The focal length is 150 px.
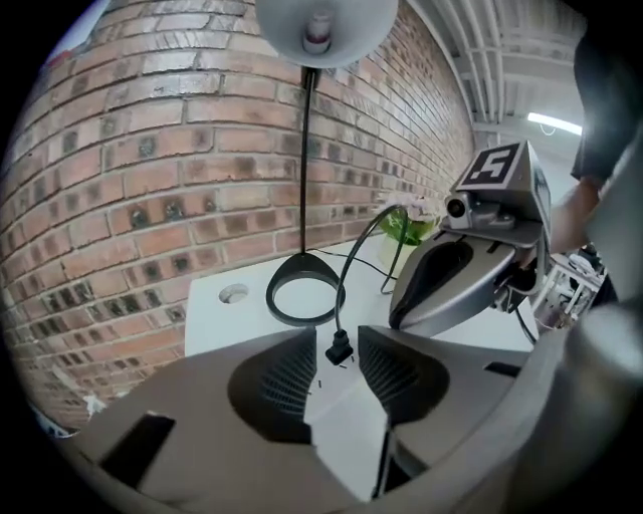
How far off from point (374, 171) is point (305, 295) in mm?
471

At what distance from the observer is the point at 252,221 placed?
31.0cm

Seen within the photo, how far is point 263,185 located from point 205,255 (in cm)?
19.6

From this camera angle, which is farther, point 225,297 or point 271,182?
point 271,182

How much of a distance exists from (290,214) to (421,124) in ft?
2.71

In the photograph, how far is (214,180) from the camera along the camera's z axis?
23.1cm

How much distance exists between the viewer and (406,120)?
498 millimetres

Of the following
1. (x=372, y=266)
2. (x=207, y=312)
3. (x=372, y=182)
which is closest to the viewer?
(x=207, y=312)

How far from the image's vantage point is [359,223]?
0.54m

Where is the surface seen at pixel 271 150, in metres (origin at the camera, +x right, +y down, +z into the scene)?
(-0.129, -0.216, 0.275)

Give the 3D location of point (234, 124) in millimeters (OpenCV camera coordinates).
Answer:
(-187, -243, 209)

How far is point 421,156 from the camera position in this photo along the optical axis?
66.9 centimetres

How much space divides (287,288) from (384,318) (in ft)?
0.59

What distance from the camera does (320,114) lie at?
0.30 metres

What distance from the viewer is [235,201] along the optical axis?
0.27 m

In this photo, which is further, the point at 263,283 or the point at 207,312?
the point at 263,283

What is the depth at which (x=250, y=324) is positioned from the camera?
19.2 cm
